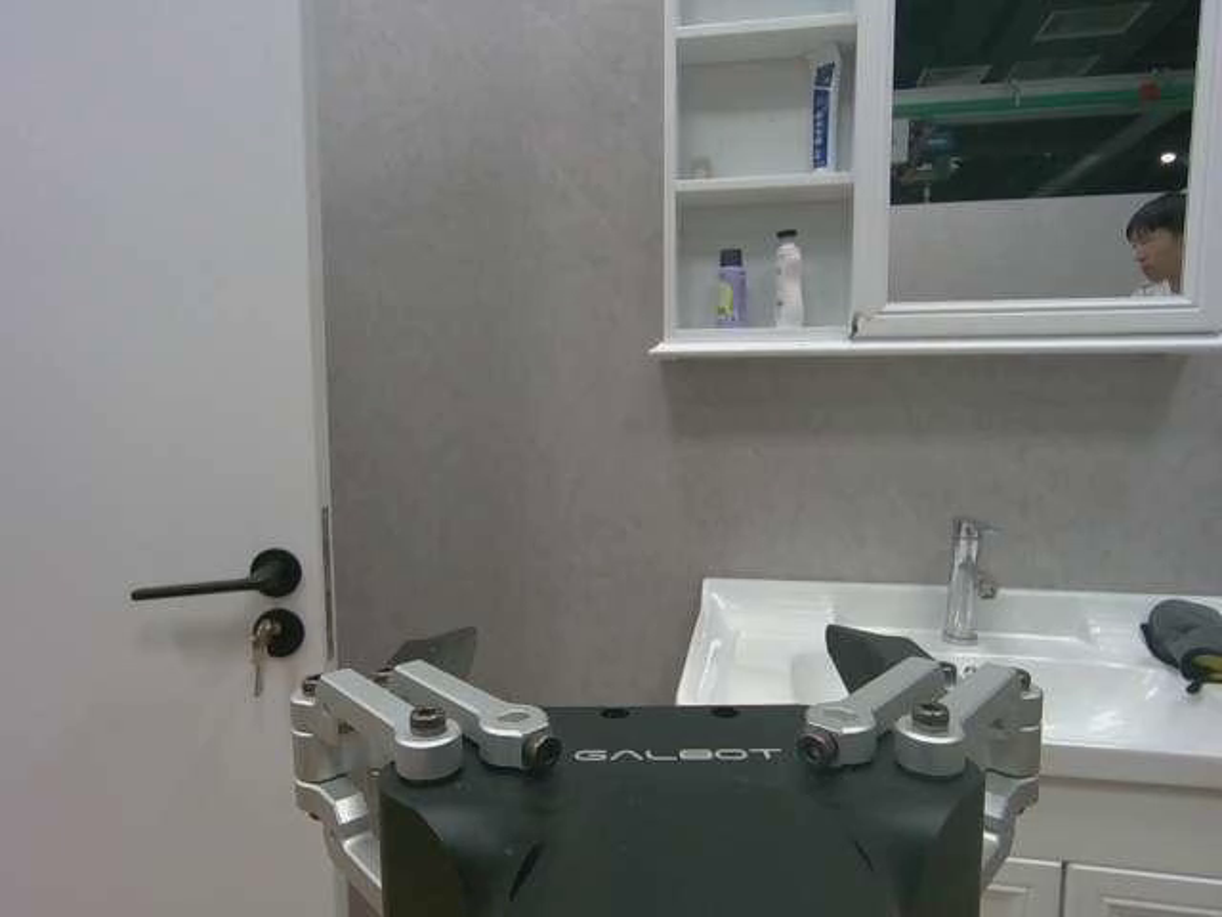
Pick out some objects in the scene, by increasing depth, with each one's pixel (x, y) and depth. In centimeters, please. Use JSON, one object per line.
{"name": "key", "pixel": [264, 633], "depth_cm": 76.7}
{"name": "black door handle", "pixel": [275, 572], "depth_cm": 77.0}
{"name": "white door", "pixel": [163, 469], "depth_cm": 77.2}
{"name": "white sink", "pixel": [1114, 711], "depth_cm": 100.5}
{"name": "mirror", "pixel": [1041, 149], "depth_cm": 103.6}
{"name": "toothpaste tube", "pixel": [827, 63], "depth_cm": 110.6}
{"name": "silver faucet", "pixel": [969, 581], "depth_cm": 111.0}
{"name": "white bottle", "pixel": [789, 298], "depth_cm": 112.5}
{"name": "purple bottle", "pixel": [732, 276], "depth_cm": 113.2}
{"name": "white bathroom cabinet", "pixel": [736, 107], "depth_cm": 117.2}

